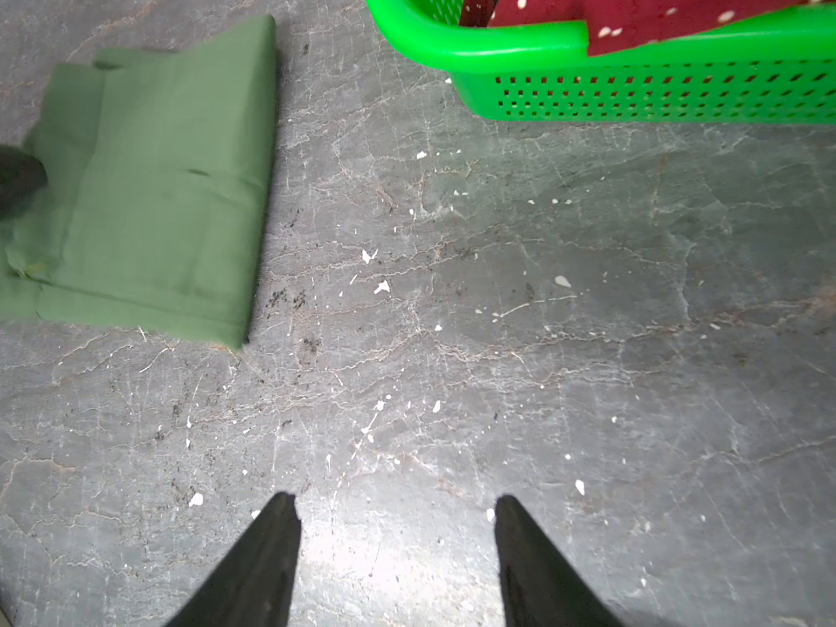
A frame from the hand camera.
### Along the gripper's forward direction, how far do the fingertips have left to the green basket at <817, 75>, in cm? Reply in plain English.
In the gripper's forward direction, the gap from the tips to the green basket at <817, 75> measures 11 cm.

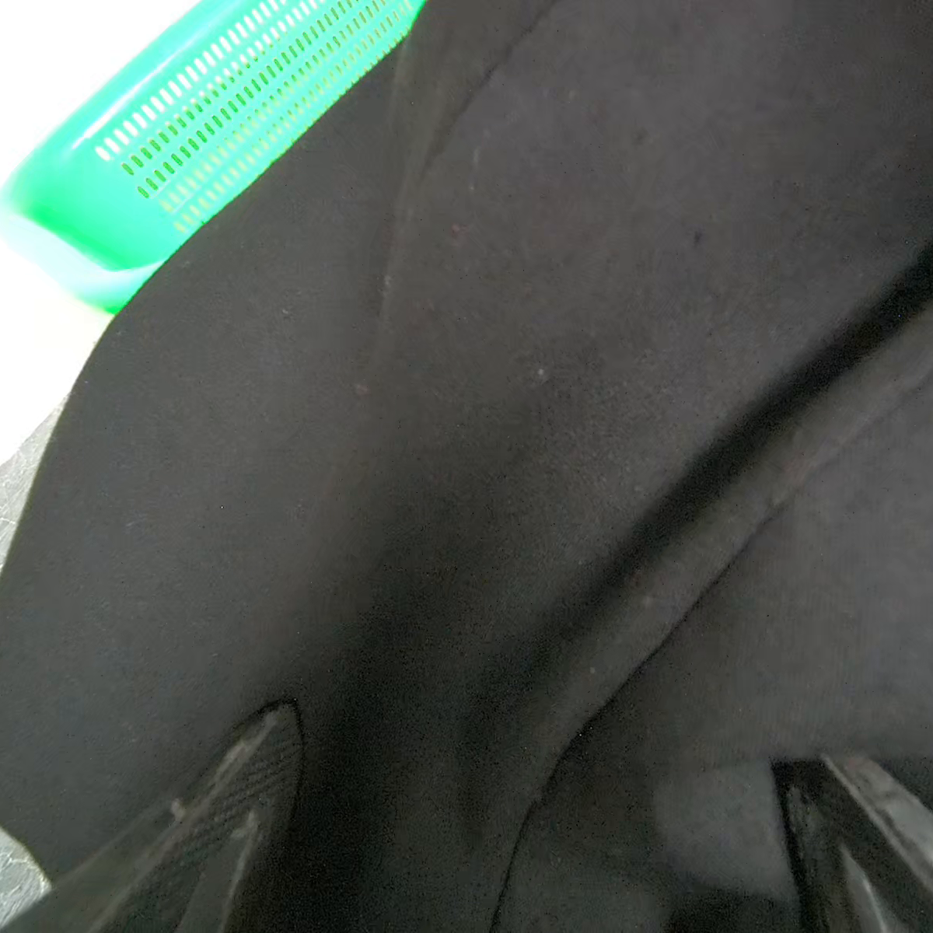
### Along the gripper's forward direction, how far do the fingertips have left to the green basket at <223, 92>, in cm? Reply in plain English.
In the gripper's forward direction, the gap from the tips to the green basket at <223, 92> measures 34 cm.

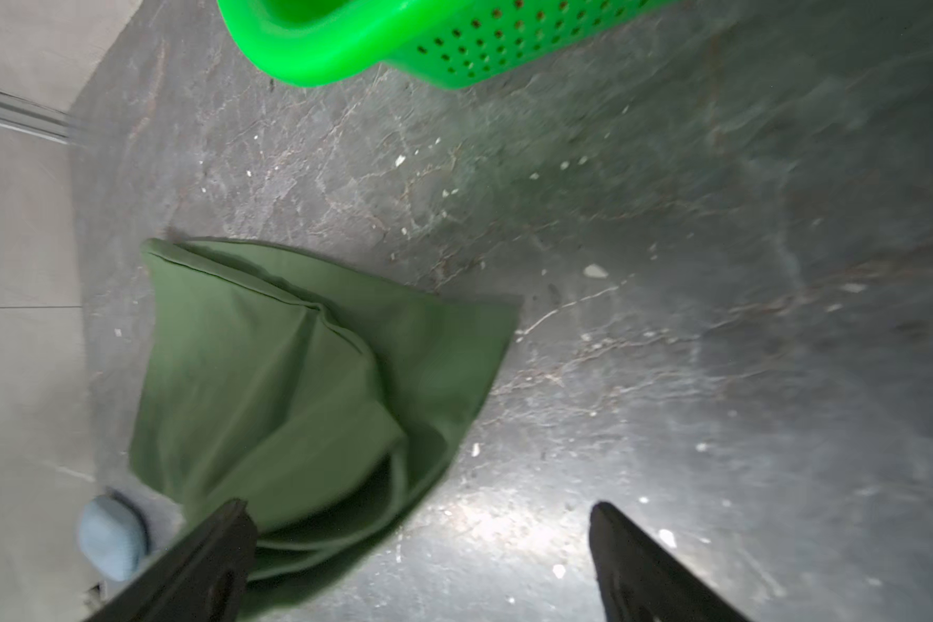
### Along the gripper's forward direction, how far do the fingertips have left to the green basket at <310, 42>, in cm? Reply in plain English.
In the gripper's forward direction, the gap from the tips to the green basket at <310, 42> measures 7 cm.

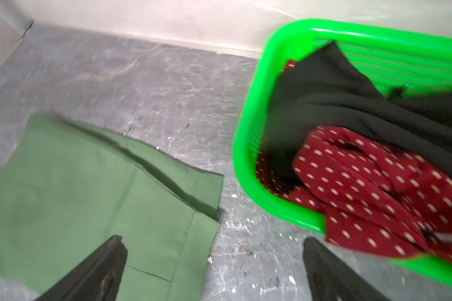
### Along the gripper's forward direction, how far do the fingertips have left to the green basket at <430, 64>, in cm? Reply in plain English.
In the gripper's forward direction, the gap from the tips to the green basket at <430, 64> measures 20 cm.

